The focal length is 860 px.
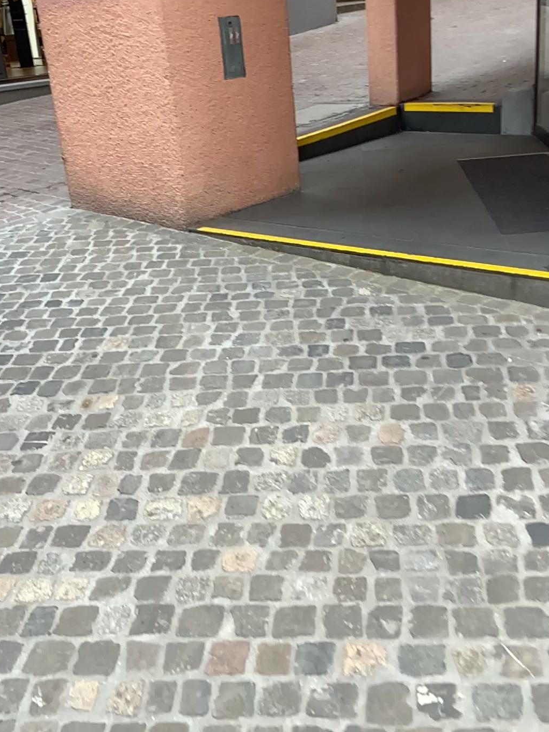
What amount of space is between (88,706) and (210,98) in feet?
10.7

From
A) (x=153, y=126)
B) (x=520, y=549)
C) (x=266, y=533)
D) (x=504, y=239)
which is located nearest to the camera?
(x=520, y=549)

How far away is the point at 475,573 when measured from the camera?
2.09m

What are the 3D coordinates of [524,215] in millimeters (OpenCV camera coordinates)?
(1194, -721, 4045)

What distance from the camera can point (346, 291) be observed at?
3.55 metres

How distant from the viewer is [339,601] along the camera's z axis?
6.71ft

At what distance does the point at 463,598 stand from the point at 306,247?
2.25 metres

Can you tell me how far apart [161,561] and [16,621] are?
1.22ft

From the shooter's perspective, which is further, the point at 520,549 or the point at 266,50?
the point at 266,50

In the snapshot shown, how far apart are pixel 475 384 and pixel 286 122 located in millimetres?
2529

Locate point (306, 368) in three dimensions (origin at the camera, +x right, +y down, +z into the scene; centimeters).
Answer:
(11, 1, 304)

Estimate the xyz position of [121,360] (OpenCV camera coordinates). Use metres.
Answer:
(-0.57, -0.02, 3.22)

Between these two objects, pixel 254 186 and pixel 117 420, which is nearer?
pixel 117 420

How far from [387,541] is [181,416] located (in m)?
0.91

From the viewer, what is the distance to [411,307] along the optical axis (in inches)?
132

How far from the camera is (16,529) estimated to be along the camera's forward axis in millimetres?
2416

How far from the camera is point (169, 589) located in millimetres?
2145

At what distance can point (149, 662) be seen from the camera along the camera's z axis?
6.41ft

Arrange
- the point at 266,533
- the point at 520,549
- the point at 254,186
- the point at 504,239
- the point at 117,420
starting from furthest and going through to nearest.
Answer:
1. the point at 254,186
2. the point at 504,239
3. the point at 117,420
4. the point at 266,533
5. the point at 520,549

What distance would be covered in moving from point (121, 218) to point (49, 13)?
1.16m

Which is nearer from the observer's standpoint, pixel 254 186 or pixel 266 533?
pixel 266 533

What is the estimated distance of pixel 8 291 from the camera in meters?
3.88

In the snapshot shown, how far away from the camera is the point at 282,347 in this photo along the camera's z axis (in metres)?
3.19
